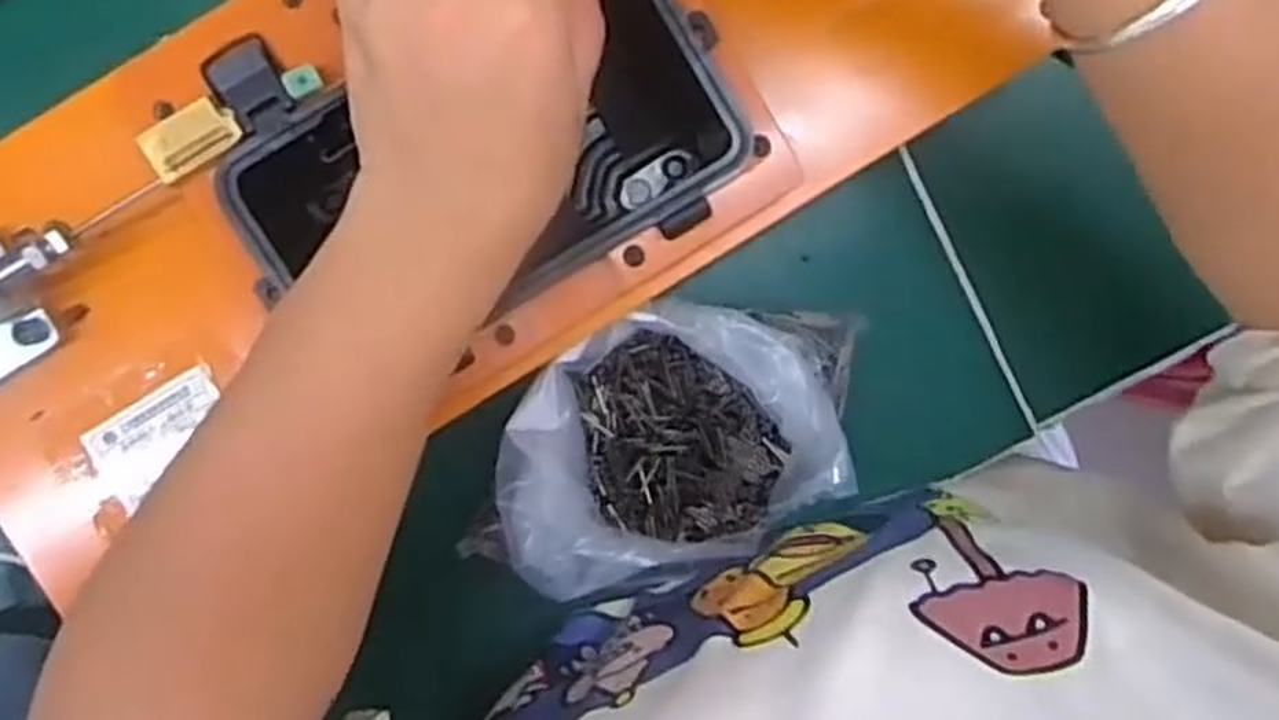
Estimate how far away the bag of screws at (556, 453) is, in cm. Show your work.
Endpoints: (458, 547), (849, 445)
Actual size: about 18.1 cm
Size in the image = sqrt((849 - 458)^2 + (547 - 445)^2) = 404 px
Focal length: about 1010 px
Distance = focal length * actual size / size in the image = 1010 * 18.1 / 404 = 45.2 cm
